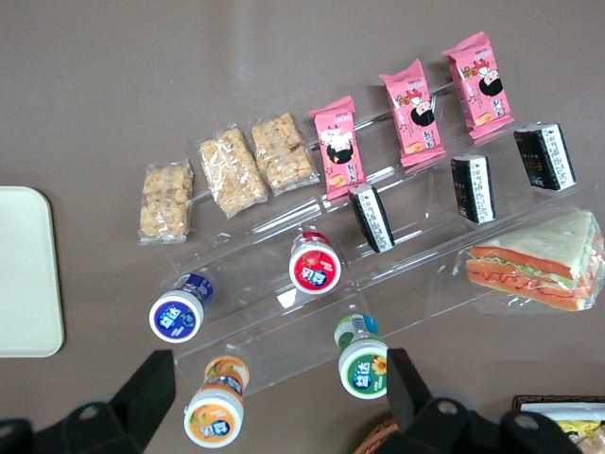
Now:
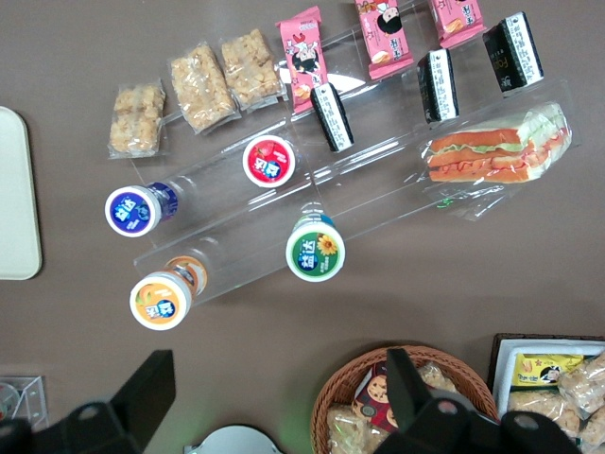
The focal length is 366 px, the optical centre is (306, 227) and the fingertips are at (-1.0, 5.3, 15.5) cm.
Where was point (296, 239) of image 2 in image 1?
[351, 361]
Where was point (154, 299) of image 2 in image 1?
[209, 420]
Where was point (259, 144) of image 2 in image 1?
[306, 254]
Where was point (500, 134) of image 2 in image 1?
[550, 265]
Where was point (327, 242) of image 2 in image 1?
[382, 363]
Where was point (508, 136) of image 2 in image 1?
[559, 270]
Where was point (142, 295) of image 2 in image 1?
[196, 416]
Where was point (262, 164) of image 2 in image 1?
[308, 273]
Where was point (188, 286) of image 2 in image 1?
[239, 399]
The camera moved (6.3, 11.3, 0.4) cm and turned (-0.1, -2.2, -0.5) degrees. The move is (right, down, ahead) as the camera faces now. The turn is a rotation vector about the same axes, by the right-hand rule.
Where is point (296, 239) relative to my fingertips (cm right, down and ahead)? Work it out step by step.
Same point in image 1: (351, 361)
Lens distortion: small
Without the rotation = (351, 361) rotated by (0.1, 2.2, 0.5) degrees = (364, 361)
Shift in y = 361 - 239 = 122 px
Pixels from centre = 361 - 227 = 134 px
Depth = (focal length * move down - pixels from centre * move ahead) / shift = (366 * 11.3 - 134 * 0.4) / 122 = (4135.8 - 53.6) / 122 = 4082.2 / 122 = 33.5 cm
Right of the camera = (x - centre x) * depth / focal length = (296 - 306) * 33.5 / 366 = -0.9 cm
Down from the camera = (y - centre y) * depth / focal length = (239 - 227) * 33.5 / 366 = 1.1 cm
From the fingertips = (right, down, depth) - fingertips = (-0.9, 1.1, 33.5) - (-1.0, 5.3, 15.5) = (0.1, -4.2, 18.0) cm
Is that point where the fingertips would close? no
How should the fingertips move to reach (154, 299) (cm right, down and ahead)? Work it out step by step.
Same point in image 1: (209, 420)
Lens distortion: small
Without the rotation = (209, 420) rotated by (0.1, 2.2, 0.5) degrees = (222, 417)
Shift in y = 417 - 299 = 118 px
Pixels from centre = 417 - 227 = 190 px
Depth = (focal length * move down - pixels from centre * move ahead) / shift = (366 * 11.3 - 190 * 0.4) / 118 = (4135.8 - 76) / 118 = 4059.8 / 118 = 34.4 cm
Right of the camera = (x - centre x) * depth / focal length = (154 - 306) * 34.4 / 366 = -14.3 cm
Down from the camera = (y - centre y) * depth / focal length = (299 - 227) * 34.4 / 366 = 6.8 cm
From the fingertips = (right, down, depth) - fingertips = (-14.3, 6.8, 34.4) - (-1.0, 5.3, 15.5) = (-13.3, 1.5, 18.9) cm
Is that point where the fingertips would close? no
